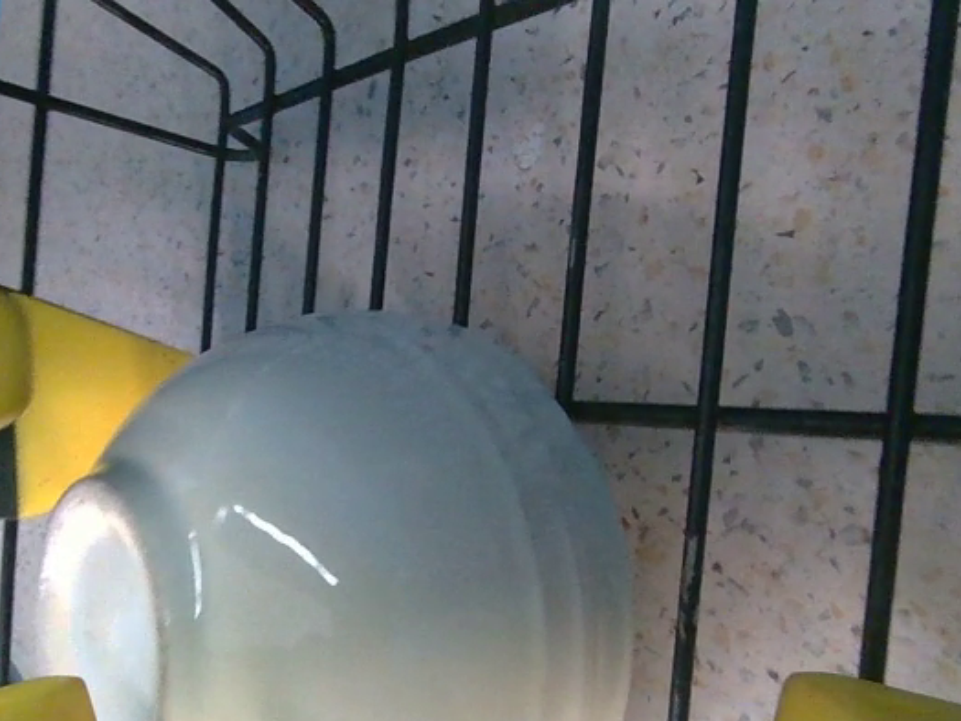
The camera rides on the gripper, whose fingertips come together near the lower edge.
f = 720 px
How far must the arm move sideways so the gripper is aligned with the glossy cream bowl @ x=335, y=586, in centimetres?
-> Left: 1.3 cm
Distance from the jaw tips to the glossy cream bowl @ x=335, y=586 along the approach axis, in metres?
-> 0.007 m
